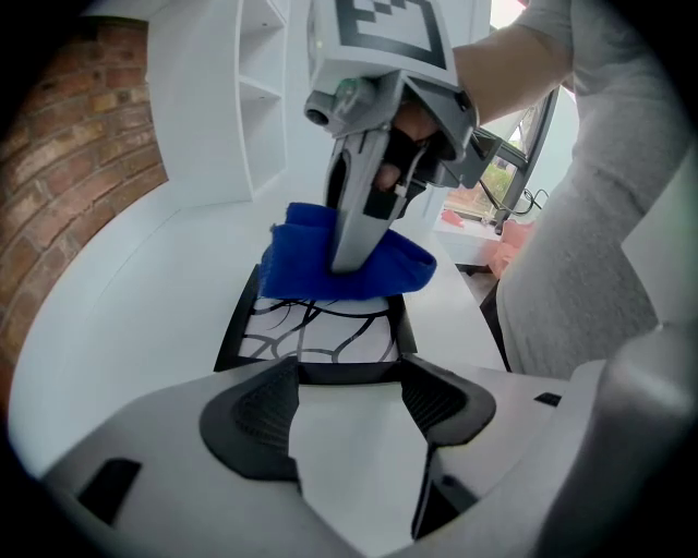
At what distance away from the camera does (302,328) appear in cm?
13.3

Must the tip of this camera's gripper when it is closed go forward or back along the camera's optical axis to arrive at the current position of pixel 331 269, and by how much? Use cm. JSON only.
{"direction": "forward", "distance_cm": 2.1}

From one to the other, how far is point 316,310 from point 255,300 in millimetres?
61

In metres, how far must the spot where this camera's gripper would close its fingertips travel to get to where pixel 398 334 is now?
0.045

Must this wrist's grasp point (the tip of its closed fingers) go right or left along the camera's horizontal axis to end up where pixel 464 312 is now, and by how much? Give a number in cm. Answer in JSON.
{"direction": "right", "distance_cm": 12.1}

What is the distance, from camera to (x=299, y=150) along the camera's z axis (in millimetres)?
470

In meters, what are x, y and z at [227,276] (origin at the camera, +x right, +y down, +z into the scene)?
(-0.145, -0.003, 0.167)

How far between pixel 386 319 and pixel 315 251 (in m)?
0.087

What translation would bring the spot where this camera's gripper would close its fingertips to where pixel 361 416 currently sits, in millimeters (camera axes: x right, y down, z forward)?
(0, 46, -12)

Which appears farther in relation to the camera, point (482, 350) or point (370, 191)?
point (482, 350)

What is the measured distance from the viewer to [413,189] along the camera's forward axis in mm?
143

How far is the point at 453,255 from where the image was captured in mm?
1061

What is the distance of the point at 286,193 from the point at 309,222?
0.285m

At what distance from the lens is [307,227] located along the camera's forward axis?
0.405 feet

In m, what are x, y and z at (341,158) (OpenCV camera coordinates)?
(-0.007, -0.095, 0.112)

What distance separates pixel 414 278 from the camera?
0.472 ft

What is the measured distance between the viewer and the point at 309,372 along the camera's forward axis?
0.110 m

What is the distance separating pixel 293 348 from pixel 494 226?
5.780 ft

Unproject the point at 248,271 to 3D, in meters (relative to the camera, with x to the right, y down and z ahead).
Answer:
(-0.120, -0.008, 0.174)

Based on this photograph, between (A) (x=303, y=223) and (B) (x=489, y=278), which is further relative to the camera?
(B) (x=489, y=278)

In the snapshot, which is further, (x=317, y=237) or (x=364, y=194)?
(x=317, y=237)

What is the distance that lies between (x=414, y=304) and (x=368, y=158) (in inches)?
5.61

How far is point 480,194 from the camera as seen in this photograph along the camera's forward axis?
111.0cm

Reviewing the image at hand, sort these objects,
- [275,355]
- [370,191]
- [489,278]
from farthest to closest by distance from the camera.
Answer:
[489,278] > [275,355] > [370,191]

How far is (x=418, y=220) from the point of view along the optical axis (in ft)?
0.985

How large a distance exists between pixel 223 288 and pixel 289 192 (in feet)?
0.925

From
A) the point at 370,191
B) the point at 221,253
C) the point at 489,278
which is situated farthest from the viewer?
the point at 489,278
